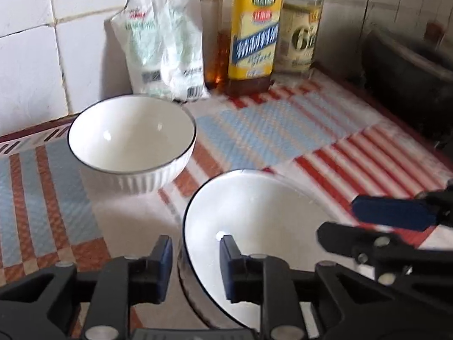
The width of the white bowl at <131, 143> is 11 cm.
